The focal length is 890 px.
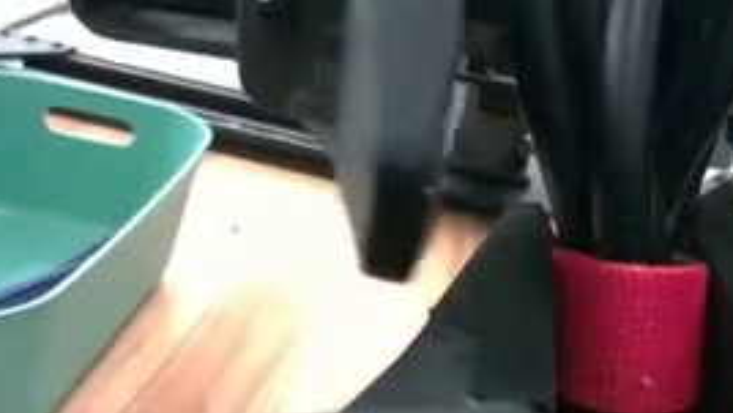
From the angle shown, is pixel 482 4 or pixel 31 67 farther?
pixel 31 67

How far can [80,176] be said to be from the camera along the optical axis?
513mm

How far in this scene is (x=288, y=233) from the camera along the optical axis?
1.798ft

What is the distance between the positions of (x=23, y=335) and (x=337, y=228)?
9.62 inches

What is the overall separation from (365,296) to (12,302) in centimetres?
16.6

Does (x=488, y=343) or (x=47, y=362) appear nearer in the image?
(x=488, y=343)

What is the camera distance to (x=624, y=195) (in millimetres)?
88

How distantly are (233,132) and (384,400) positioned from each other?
58.2 centimetres

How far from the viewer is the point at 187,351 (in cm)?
44.6

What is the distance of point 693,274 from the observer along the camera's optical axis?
8.3 centimetres

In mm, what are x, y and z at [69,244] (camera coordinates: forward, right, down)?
(504, -149, 18)

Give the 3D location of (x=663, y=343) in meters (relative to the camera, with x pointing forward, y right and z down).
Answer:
(0.082, 0.028, 0.013)

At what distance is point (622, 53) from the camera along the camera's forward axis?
86 millimetres

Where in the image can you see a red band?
(630, 335)

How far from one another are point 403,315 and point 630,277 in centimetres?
41.1

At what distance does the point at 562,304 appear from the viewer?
0.08 meters

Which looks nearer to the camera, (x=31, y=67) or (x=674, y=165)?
(x=674, y=165)

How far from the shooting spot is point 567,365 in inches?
2.69
